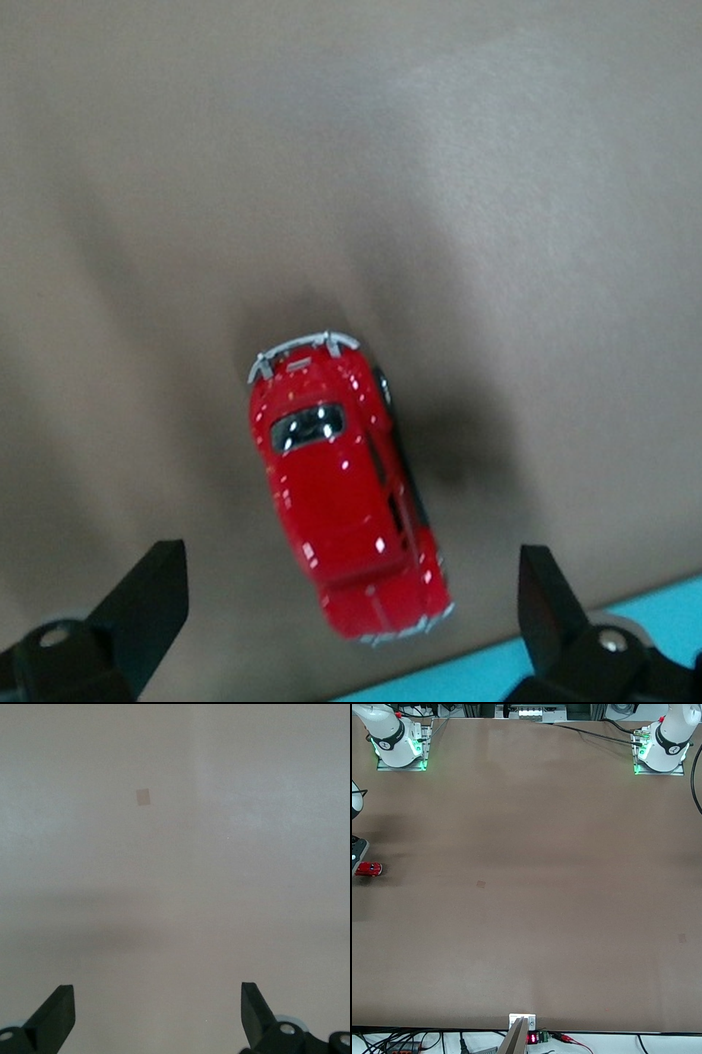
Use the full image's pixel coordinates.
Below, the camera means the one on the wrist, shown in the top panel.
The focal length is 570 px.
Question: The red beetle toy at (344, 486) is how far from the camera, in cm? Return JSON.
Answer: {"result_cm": 16.3}

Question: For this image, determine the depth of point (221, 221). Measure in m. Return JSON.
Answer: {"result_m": 0.197}

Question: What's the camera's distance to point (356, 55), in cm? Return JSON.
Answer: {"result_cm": 18.1}

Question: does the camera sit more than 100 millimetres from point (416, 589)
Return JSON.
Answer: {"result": true}

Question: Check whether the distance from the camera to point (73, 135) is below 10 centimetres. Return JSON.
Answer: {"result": false}

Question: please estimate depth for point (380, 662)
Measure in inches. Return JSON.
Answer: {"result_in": 8.8}

